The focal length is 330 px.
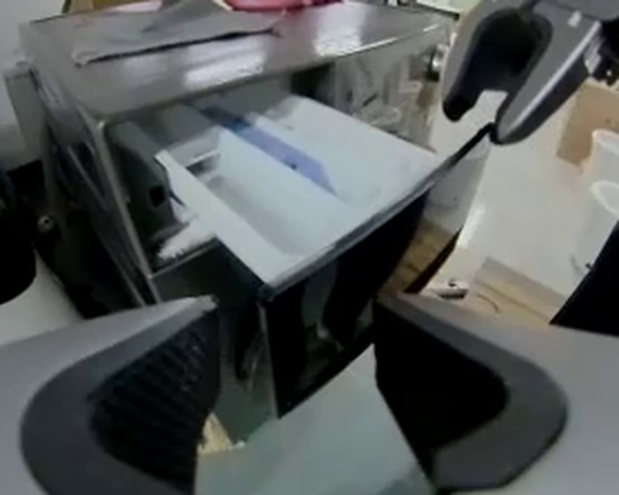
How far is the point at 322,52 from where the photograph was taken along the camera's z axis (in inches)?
11.50

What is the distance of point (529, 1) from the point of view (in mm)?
167

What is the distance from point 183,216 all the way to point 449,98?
23.5cm

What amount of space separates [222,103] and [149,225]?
0.12 metres

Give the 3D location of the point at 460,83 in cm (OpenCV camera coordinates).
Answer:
(11.6, -11.5, 21.7)

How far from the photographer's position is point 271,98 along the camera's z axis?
0.29 m

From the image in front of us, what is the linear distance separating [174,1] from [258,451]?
94.3cm

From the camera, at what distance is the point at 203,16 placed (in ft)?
1.16

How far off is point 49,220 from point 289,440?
97.9 centimetres

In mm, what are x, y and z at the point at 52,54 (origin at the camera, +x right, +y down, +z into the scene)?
(-273, -184, 251)

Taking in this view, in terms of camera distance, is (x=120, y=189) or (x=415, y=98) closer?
(x=120, y=189)

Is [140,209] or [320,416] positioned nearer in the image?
[140,209]

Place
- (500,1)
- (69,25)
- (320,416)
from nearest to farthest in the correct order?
(500,1)
(69,25)
(320,416)

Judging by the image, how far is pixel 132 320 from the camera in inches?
3.84

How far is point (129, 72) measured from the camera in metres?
0.23

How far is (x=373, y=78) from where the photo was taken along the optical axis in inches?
13.89

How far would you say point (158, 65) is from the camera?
0.24 metres

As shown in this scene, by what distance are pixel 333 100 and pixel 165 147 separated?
0.18 metres

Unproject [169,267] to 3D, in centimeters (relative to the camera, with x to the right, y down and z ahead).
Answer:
(-11.3, 2.0, 26.8)

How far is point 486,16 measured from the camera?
0.638 feet

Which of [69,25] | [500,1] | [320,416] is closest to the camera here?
[500,1]

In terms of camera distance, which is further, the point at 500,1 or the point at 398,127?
the point at 398,127

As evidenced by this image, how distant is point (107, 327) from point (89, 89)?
0.20 meters
